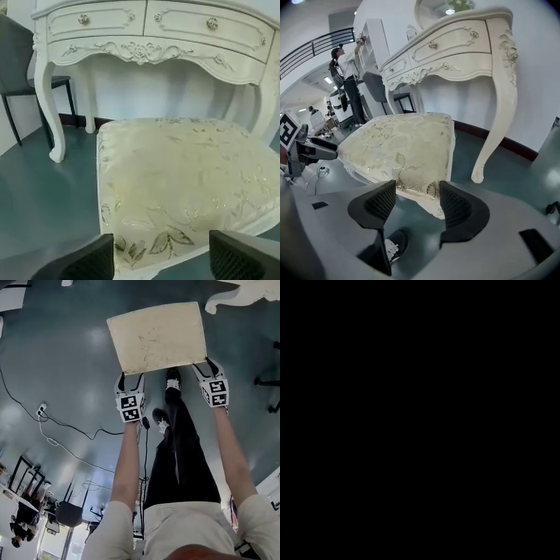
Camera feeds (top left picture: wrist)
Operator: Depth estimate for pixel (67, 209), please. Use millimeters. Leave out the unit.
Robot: 556
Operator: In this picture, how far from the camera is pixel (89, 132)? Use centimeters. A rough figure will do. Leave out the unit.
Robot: 110
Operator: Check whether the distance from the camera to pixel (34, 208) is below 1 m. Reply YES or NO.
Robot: YES.
